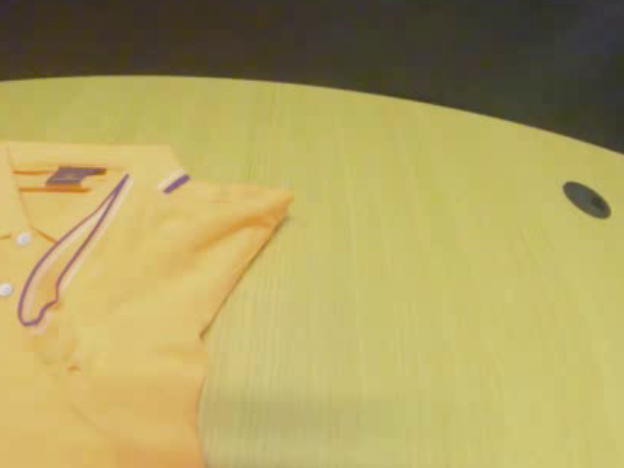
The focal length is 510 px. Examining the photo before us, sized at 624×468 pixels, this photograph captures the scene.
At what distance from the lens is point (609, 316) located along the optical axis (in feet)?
1.045

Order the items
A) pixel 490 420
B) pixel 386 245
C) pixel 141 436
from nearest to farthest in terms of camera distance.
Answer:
pixel 141 436 → pixel 490 420 → pixel 386 245

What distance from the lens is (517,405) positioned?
25.0 cm

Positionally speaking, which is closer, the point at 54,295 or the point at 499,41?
the point at 54,295

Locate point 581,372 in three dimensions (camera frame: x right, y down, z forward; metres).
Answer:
(0.177, 0.089, 0.274)

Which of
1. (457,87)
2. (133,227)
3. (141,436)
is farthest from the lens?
(457,87)

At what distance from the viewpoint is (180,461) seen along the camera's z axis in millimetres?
190

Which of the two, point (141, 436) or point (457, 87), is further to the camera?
point (457, 87)

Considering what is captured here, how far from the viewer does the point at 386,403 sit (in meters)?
0.240

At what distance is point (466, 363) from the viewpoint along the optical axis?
0.268 metres

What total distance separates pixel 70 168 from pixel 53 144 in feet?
0.140

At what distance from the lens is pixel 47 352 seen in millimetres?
221

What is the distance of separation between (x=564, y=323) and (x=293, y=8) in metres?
0.402

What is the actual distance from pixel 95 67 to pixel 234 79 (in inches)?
6.31

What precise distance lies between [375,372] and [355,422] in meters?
0.035

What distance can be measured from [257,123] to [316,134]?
5.5 cm

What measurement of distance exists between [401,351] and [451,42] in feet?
1.259

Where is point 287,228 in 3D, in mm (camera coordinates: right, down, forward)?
(-17, -4, 339)

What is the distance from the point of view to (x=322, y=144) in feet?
1.428

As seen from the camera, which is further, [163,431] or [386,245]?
[386,245]

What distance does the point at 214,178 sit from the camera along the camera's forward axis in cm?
37.7

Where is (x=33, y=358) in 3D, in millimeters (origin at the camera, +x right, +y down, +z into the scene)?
(-144, 69, 220)

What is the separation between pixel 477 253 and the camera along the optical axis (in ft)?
1.137
